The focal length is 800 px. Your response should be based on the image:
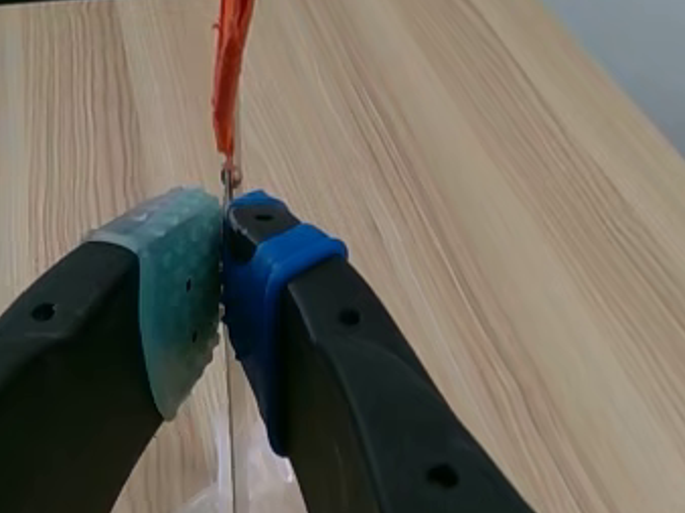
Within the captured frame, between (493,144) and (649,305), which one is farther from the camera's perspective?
(493,144)

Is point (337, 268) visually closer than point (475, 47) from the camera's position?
Yes

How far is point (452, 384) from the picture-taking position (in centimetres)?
45.8

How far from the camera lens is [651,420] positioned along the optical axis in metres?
0.46

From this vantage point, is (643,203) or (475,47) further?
(475,47)

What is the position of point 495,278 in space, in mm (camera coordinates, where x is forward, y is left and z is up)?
(514, -97, -14)

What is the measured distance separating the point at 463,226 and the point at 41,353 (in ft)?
1.57

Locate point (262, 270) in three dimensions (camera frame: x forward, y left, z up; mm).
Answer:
(103, 10, -2)

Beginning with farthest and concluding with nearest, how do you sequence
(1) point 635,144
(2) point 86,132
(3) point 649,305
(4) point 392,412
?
(1) point 635,144
(2) point 86,132
(3) point 649,305
(4) point 392,412

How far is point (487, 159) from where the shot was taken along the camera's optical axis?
593 mm

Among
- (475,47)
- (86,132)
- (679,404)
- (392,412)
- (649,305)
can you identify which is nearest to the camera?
(392,412)

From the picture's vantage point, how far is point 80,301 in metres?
0.09

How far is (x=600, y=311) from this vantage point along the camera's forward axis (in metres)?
0.51

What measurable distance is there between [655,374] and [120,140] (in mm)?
386

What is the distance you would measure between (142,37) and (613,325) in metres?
0.43

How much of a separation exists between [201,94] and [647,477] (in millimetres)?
405

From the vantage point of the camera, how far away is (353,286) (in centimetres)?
9.8

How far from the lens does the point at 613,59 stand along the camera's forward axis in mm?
1008

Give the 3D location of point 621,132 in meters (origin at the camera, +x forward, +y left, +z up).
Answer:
(0.630, -0.218, 0.098)

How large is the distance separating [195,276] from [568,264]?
0.45 m

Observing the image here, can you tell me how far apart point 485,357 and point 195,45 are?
36.2 cm

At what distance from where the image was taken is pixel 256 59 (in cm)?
64.9

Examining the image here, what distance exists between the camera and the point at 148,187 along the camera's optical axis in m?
0.54
